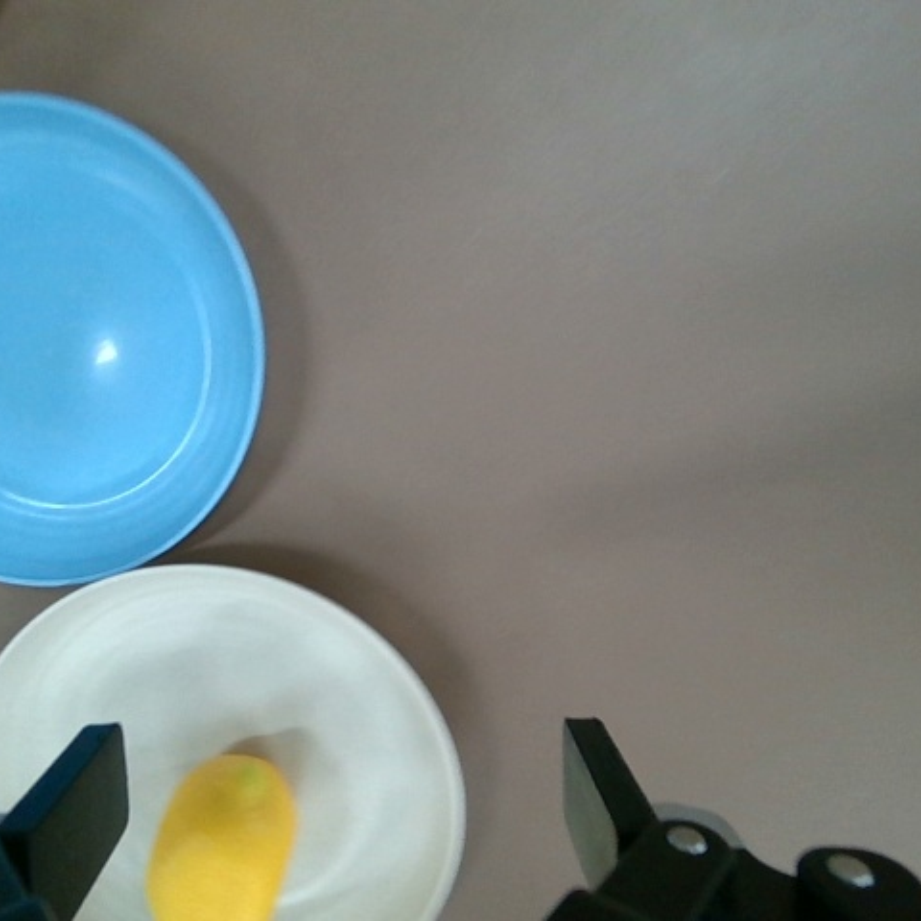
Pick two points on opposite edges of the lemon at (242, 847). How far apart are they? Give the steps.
Physical size ~ 5.6 cm
Edges: (159, 827), (288, 859)
Size in pixels = sqrt((288 - 159)**2 + (859 - 827)**2) = 133 px
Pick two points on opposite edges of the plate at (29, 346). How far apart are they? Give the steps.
Physical size ~ 19.5 cm
Edges: (28, 94), (28, 584)
Size in pixels = 584 - 94 = 490 px
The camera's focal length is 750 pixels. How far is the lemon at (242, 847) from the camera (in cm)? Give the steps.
Depth = focal length * physical size / size in pixels = 750 * 5.6 / 133 = 31.6 cm
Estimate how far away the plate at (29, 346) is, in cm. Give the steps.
Depth = focal length * physical size / size in pixels = 750 * 19.5 / 490 = 29.8 cm
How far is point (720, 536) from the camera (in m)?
0.32
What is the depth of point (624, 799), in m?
0.12
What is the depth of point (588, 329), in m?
0.31
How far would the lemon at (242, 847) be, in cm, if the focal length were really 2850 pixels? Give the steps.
Depth = focal length * physical size / size in pixels = 2850 * 5.6 / 133 = 120.0 cm
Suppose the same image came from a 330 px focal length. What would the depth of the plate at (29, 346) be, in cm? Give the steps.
Depth = focal length * physical size / size in pixels = 330 * 19.5 / 490 = 13.1 cm
